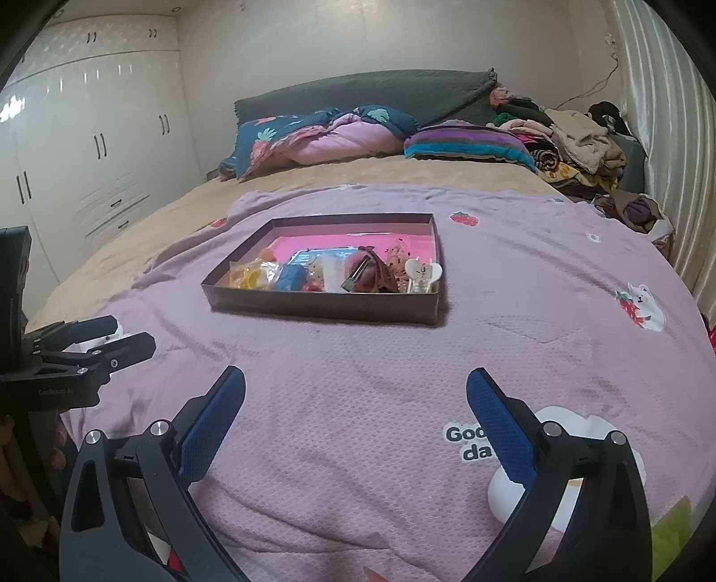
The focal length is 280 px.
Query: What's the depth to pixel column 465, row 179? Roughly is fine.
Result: 31 in
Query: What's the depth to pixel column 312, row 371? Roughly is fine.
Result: 10 in
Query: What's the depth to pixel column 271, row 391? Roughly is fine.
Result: 9 in
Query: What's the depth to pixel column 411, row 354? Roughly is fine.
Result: 10 in
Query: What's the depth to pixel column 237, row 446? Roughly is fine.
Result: 7 in
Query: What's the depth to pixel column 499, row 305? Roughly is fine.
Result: 11 in
